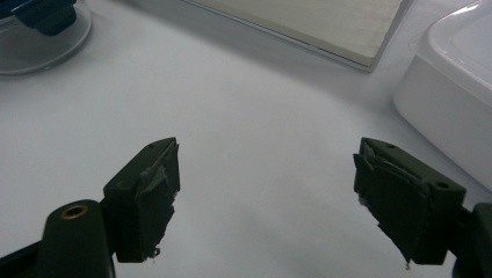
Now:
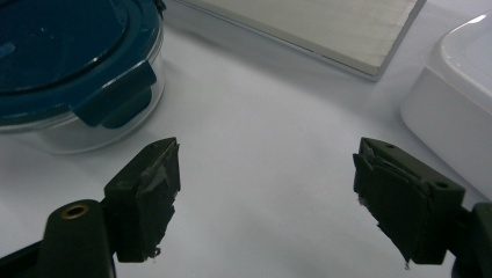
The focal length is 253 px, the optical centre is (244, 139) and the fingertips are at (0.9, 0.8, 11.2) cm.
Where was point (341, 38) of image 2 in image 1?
[336, 31]
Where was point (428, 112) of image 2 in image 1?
[420, 100]
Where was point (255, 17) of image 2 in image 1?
[251, 11]
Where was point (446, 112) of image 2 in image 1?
[436, 99]
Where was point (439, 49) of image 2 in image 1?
[427, 37]
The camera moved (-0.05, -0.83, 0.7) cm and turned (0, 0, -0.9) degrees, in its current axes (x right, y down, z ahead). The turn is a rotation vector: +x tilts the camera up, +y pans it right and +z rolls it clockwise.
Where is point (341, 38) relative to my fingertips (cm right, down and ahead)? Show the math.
Same point in image 1: (336, 31)
Lens distortion: small
Without the rotation = (336, 31) rotated by (0, 0, 0.9) degrees = (338, 32)
Disparity in y = 32 − 38 = -6 px, too small to triangulate
Estimated depth ≈ 23.1 cm
Right of the camera = (x − centre x) × depth / focal length = (341 − 244) × 23.1 / 253 = 8.9 cm
Down from the camera = (y − centre y) × depth / focal length = (38 − 139) × 23.1 / 253 = -9.2 cm
From the fingertips = (right, down, depth) − fingertips = (8.9, -9.2, 23.1) − (0.9, 0.8, 11.2) = (8.0, -10.0, 11.9) cm
Between the fingers? no
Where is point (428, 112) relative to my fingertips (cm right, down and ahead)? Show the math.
Same point in image 1: (420, 100)
Lens distortion: small, but the point shifts too little to triangulate reliably
Estimated depth ≈ 16.7 cm
Right of the camera ≈ 12.3 cm
Down from the camera ≈ -1.8 cm
From the fingertips = (right, down, depth) − fingertips = (12.3, -1.8, 16.7) − (0.9, 0.8, 11.2) = (11.4, -2.6, 5.5) cm
Between the fingers? no
